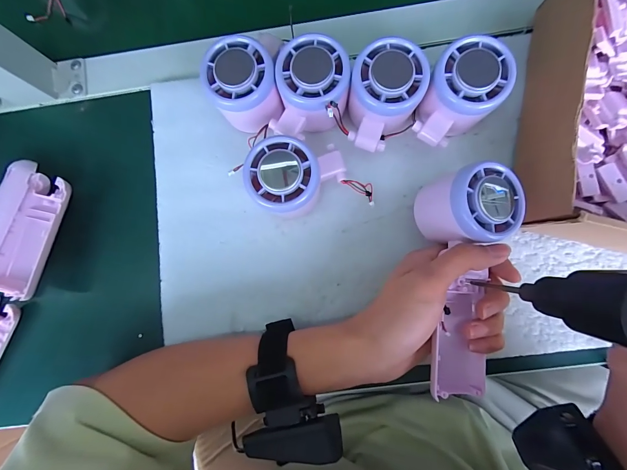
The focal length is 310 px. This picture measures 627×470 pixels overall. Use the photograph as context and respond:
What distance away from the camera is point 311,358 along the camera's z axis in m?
0.216

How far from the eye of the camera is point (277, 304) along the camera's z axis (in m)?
0.267

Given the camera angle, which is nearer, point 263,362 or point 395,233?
point 263,362

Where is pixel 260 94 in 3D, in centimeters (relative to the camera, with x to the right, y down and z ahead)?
(-4.0, -10.6, 23.6)

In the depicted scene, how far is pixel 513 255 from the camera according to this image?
0.862 ft

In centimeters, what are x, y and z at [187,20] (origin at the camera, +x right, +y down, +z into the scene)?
(-26.4, -45.0, 65.6)

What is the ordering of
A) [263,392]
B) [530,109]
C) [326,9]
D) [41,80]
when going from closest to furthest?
[263,392], [530,109], [41,80], [326,9]

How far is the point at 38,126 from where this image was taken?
308 millimetres

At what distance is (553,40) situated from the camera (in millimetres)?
245

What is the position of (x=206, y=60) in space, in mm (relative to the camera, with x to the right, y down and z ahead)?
(-80, -130, 233)

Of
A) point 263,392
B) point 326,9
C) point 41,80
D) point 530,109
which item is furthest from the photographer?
point 326,9

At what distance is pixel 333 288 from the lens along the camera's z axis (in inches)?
10.60

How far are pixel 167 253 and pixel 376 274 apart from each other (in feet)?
0.607

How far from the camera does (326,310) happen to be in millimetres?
267

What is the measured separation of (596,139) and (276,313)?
0.282 meters

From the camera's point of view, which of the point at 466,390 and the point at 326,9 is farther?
the point at 326,9

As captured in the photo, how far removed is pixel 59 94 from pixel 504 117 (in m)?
0.413

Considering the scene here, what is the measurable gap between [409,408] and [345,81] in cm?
36.0

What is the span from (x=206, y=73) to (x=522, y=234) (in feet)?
0.933

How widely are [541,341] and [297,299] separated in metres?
0.203

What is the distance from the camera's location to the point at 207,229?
0.281 meters

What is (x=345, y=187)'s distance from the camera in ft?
0.885

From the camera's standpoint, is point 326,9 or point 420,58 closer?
point 420,58
